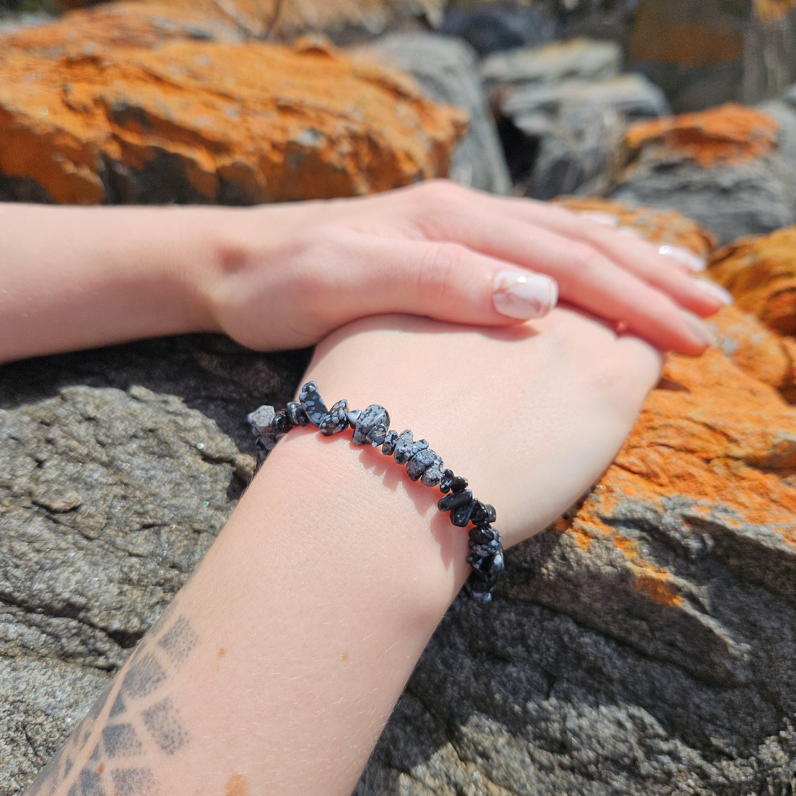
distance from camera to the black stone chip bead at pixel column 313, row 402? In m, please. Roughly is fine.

Its depth is about 0.17 m.

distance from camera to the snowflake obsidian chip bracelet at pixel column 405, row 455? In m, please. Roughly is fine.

Its depth is about 0.16 m.

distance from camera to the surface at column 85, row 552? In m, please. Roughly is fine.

Its depth is about 0.19 m.

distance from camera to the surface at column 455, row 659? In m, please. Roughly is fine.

Its depth is about 0.20 m.

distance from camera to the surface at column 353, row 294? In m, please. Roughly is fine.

Its depth is about 0.19 m.

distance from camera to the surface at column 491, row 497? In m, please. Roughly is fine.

Its depth is about 0.17 m.

